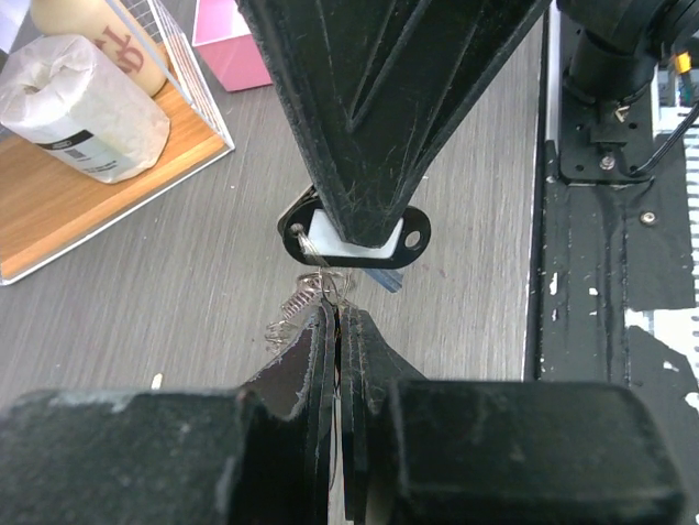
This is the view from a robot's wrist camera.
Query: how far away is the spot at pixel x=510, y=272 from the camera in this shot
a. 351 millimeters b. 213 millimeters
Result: a. 351 millimeters
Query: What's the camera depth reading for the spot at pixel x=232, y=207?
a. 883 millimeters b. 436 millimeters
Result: b. 436 millimeters
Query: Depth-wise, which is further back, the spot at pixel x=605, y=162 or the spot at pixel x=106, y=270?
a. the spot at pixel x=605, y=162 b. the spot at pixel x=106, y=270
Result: b. the spot at pixel x=106, y=270
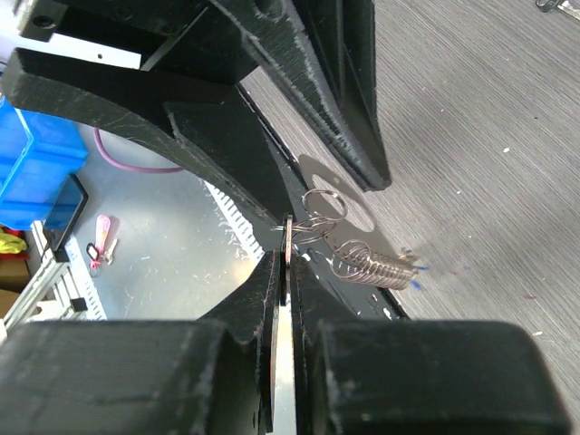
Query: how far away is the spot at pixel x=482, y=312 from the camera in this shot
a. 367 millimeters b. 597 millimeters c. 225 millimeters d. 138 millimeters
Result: a. 367 millimeters
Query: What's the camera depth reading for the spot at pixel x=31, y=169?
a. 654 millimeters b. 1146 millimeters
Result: a. 654 millimeters
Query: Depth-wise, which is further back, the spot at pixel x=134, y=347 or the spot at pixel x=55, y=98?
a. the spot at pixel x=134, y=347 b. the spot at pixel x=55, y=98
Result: b. the spot at pixel x=55, y=98
